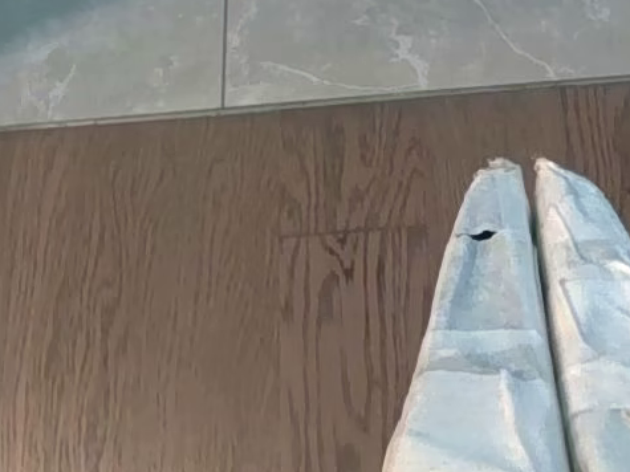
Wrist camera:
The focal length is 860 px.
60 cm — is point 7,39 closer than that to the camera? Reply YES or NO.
NO

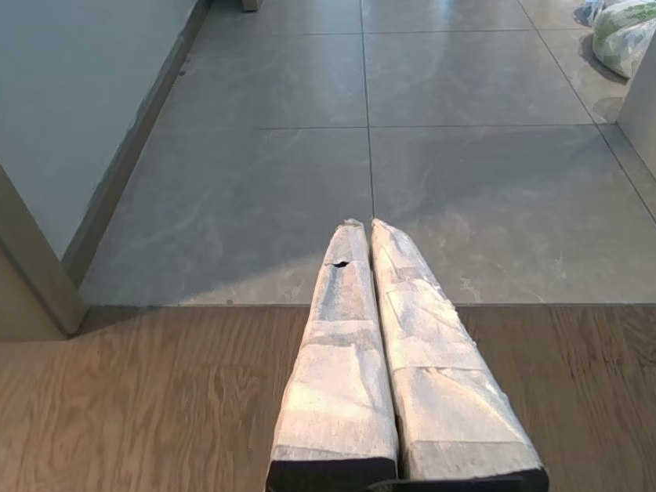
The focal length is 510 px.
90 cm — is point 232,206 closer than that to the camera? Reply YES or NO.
NO

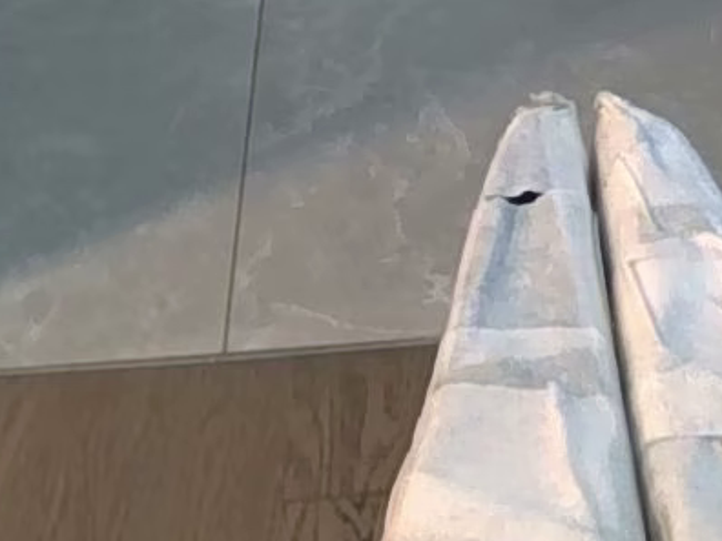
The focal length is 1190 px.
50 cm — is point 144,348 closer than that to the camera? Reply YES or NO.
NO

